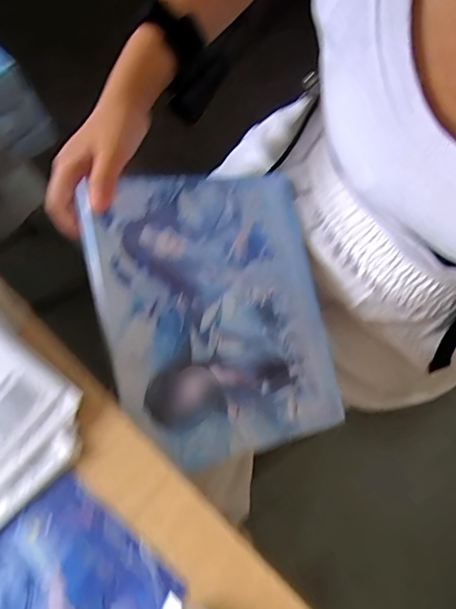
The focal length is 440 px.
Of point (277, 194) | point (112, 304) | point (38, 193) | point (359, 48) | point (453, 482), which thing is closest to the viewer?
point (359, 48)

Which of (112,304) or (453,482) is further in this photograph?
(453,482)

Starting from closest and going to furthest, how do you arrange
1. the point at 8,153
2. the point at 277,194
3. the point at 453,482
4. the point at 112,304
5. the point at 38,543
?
the point at 38,543 → the point at 112,304 → the point at 277,194 → the point at 8,153 → the point at 453,482

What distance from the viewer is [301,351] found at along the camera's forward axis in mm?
395

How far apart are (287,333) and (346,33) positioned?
0.24 m

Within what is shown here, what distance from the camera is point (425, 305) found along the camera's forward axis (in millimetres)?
423

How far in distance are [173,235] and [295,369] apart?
0.16 metres

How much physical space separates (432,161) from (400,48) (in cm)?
6.1

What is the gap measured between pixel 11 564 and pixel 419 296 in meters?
0.38

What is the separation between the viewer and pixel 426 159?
0.24 meters

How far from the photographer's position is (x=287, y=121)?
0.50 metres

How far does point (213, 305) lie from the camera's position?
0.37 meters

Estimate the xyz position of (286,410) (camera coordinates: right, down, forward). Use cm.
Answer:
(5.0, 9.1, 38.0)

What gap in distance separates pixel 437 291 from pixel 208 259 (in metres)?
0.22

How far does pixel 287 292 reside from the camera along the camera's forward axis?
15.80 inches

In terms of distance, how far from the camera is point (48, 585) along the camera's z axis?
0.25 metres

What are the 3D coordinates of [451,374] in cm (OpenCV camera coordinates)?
(25.4, 7.9, 49.6)

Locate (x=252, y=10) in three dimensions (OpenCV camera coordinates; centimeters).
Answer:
(2.3, -27.0, 40.2)

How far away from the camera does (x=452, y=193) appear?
0.24 meters

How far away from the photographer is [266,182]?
42.7cm

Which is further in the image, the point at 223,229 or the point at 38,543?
the point at 223,229

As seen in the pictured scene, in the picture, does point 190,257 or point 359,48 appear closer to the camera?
point 359,48
